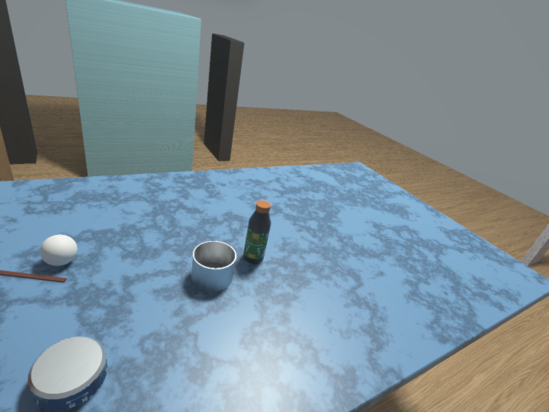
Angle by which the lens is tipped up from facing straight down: 60 degrees
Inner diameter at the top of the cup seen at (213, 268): 3in
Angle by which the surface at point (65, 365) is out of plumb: 90 degrees
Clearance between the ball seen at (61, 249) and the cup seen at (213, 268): 8in
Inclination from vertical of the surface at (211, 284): 0 degrees
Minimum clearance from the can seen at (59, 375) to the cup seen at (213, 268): 7in
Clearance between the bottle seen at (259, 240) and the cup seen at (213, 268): 2in
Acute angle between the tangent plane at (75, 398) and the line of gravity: 0 degrees
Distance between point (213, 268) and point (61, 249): 11in
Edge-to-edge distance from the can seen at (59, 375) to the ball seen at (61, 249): 7in
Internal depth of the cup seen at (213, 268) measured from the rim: 2in
